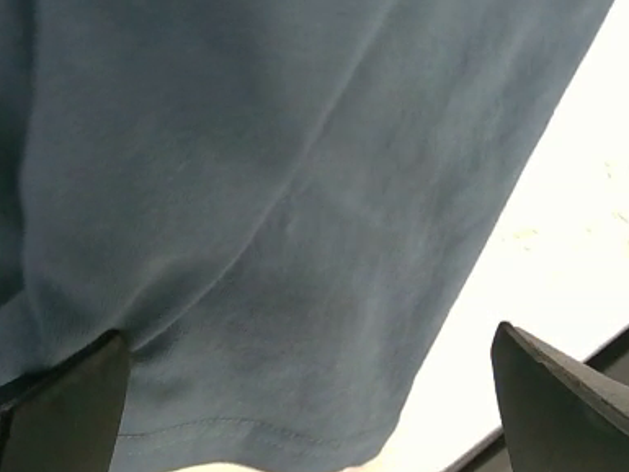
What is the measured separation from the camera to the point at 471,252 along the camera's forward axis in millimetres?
194

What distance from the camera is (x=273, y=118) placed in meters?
0.127

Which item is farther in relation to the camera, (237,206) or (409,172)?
(409,172)

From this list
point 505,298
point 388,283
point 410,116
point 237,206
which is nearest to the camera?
point 237,206

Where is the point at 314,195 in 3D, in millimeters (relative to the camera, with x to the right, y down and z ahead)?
(0, -10, 153)

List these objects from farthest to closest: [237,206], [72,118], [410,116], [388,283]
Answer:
[388,283] > [410,116] > [237,206] > [72,118]

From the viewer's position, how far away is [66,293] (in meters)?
0.128

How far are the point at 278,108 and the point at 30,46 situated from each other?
4.5cm

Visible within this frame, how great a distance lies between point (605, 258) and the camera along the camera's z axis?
250mm

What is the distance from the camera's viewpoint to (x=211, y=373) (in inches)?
6.68

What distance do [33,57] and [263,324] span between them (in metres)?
0.086

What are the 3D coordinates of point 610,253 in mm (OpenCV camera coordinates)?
(116, 7, 249)

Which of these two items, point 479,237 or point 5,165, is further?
point 479,237

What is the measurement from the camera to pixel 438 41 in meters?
0.143

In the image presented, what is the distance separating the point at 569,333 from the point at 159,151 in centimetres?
22.6

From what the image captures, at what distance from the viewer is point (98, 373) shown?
0.420ft

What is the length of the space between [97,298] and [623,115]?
15.6 centimetres

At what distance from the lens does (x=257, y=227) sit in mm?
144

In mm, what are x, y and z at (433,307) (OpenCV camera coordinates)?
(38, 23, 204)

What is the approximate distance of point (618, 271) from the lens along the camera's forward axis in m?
0.264

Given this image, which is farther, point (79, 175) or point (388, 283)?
point (388, 283)

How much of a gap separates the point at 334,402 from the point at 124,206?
4.21 inches

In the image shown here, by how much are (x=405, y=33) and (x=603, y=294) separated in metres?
0.183
